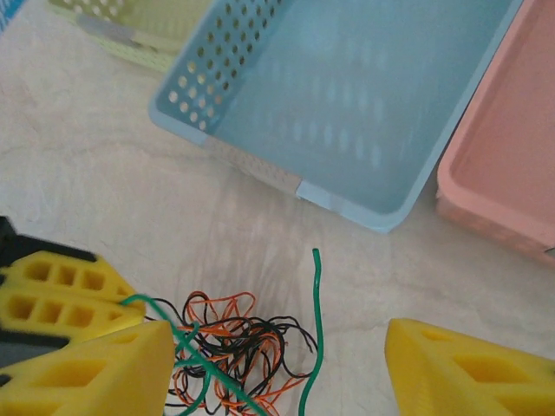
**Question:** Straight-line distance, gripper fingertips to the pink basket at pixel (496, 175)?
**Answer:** approx. 243mm

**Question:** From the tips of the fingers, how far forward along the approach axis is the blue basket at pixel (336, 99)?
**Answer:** approx. 256mm

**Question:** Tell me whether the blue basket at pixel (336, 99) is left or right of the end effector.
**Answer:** right

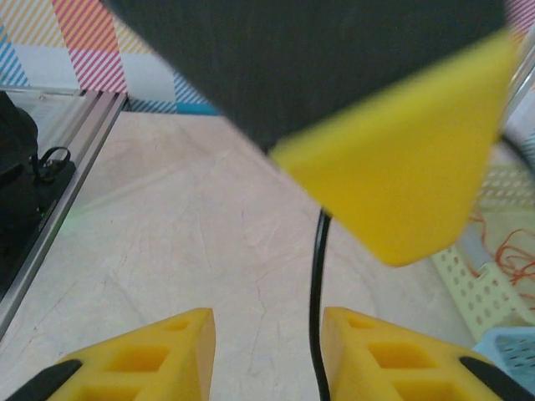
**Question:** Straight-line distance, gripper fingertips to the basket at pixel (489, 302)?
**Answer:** approx. 295mm

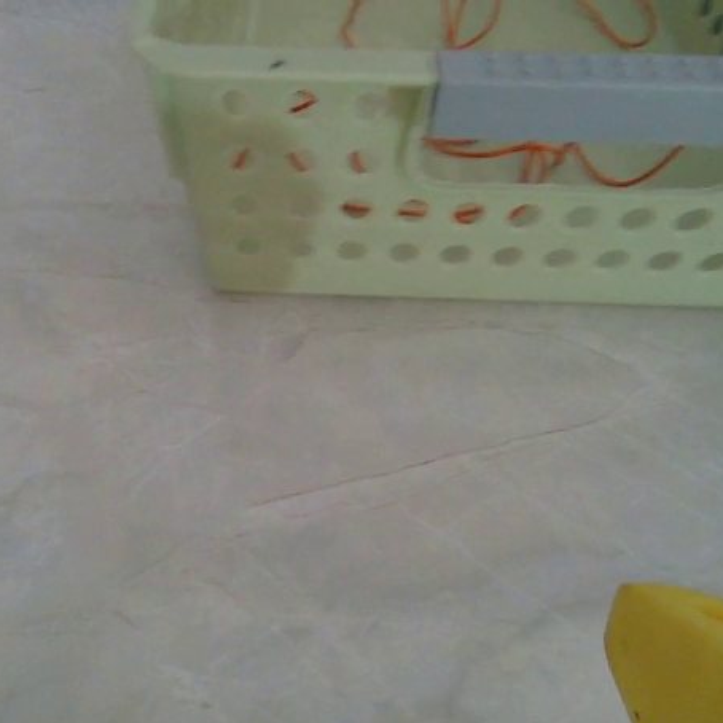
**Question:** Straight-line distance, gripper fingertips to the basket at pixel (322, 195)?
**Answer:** approx. 107mm

